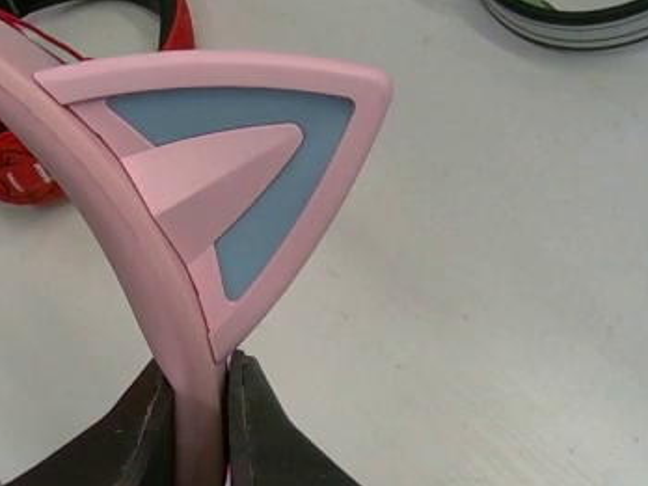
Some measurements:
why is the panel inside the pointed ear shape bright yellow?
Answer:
it isn't yellow, the panel inside the ear shape is a greyish blue.
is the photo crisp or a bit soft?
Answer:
it's a bit soft and grainy, without much fine detail.
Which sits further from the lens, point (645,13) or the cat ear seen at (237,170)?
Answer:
Point (645,13), by depth.
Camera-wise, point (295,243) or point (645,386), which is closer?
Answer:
The nearer one is point (295,243).
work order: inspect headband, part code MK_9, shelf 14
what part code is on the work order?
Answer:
the part code is MK_9.
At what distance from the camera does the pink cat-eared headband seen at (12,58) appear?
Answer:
104 mm or so.
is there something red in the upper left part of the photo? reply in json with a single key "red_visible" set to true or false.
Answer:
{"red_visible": true}
